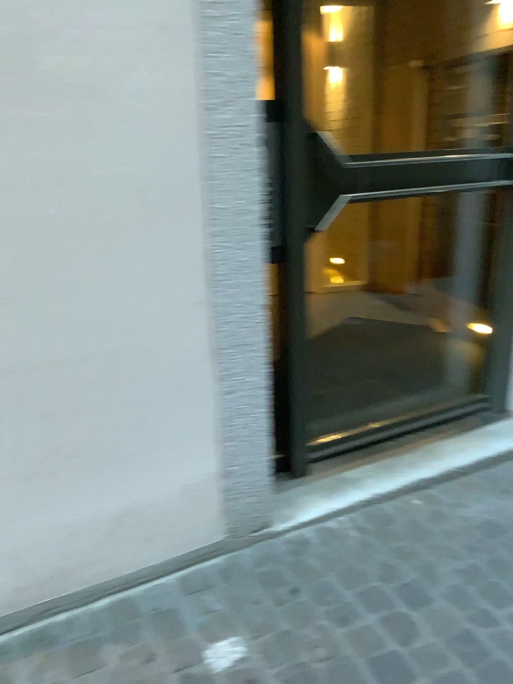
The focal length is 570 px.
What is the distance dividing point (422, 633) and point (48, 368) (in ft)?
3.85

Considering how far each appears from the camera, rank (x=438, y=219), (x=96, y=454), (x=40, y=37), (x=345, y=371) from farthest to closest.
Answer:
1. (x=438, y=219)
2. (x=345, y=371)
3. (x=96, y=454)
4. (x=40, y=37)

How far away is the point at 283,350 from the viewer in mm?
1962

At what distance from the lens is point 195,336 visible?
1.52m

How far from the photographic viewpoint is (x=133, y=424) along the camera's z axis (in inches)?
59.2

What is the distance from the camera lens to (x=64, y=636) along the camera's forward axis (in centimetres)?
149

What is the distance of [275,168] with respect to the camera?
1539 millimetres

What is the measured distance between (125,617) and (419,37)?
4101 millimetres

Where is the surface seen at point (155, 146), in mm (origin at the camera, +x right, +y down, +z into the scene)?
(-236, -440, 1336)

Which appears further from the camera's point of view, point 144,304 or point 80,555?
point 80,555

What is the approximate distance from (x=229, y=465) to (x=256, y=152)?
2.90ft

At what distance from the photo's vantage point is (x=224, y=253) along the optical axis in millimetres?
1495

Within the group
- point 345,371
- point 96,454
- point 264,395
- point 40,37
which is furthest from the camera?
point 345,371

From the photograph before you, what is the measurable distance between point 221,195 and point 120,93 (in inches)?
13.2

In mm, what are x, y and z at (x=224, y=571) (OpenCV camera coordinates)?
(-92, 705, 1691)

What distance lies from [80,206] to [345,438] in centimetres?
148

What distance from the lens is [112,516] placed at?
1.55 meters

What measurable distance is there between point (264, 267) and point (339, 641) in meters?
1.00

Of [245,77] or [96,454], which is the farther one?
[96,454]

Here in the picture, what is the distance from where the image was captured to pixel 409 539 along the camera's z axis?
1.84 metres

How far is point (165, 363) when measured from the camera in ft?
4.92

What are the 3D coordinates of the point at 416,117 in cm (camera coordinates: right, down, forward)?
(116, -156, 411)

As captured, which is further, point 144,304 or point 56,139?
point 144,304
